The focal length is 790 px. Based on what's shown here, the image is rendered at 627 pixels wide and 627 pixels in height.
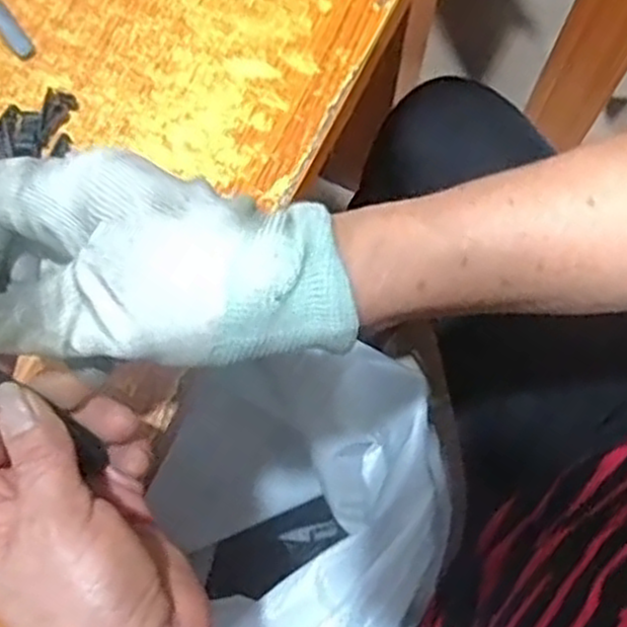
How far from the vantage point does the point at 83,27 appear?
1.448ft

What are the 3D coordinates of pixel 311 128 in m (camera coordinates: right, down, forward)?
(-0.001, -0.095, 0.420)

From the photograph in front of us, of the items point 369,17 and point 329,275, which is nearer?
point 329,275

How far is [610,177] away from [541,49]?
3.058 ft

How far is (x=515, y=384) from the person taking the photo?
528 mm

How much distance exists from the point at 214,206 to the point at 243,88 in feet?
0.58

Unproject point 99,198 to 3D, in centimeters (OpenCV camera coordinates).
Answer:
(-6.9, -3.7, 26.1)

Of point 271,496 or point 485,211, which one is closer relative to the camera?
point 485,211

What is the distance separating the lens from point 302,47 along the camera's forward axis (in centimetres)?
43.5

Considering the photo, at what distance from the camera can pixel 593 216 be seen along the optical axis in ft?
0.94

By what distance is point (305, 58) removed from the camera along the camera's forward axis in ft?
1.42

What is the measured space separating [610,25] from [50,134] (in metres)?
0.60

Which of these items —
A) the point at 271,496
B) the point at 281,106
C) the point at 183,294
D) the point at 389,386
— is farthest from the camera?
the point at 271,496

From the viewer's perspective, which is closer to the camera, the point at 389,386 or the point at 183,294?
the point at 183,294

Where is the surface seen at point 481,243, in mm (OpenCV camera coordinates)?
(59, -24, 282)

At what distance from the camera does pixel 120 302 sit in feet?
0.85

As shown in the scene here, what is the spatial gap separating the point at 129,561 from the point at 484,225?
0.557 ft

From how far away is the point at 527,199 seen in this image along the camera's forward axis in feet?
0.94

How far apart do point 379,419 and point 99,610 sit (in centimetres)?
31.9

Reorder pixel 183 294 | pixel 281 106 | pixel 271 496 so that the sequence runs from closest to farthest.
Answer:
pixel 183 294 → pixel 281 106 → pixel 271 496

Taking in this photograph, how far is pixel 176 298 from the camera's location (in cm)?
26.0

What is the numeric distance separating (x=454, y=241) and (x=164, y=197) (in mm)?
100

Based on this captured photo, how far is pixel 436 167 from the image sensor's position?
60.1 cm
